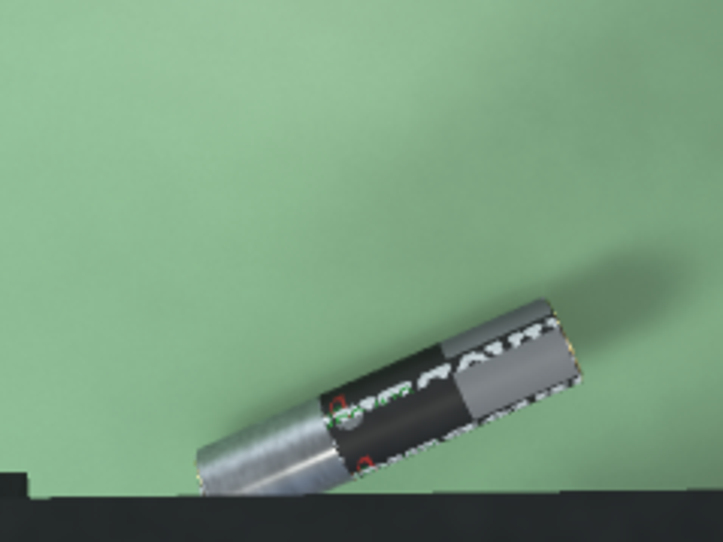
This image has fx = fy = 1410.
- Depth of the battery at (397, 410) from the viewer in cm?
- Looks like 15.7 cm.
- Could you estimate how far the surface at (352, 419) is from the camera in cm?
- Estimated at 15.7 cm.
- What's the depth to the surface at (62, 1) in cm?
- About 14.8 cm.
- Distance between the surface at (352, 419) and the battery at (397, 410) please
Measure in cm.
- approx 0.5 cm
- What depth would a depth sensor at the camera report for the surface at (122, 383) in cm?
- It's roughly 16.4 cm from the lens.
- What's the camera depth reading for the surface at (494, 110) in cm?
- It's about 15.6 cm away.
